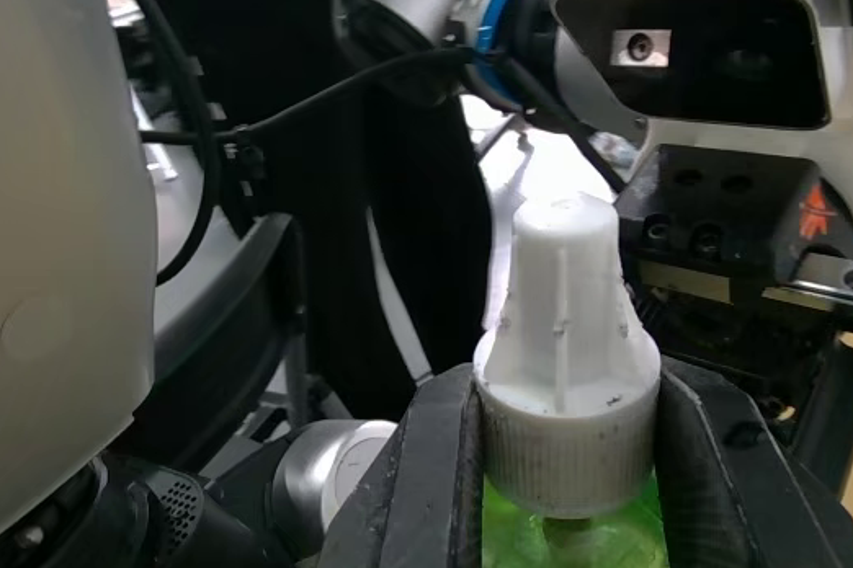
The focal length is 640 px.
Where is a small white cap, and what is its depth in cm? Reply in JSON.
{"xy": [567, 369], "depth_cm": 8.3}
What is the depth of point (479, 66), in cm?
26.4
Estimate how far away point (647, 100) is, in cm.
12.4
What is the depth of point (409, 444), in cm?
7.5
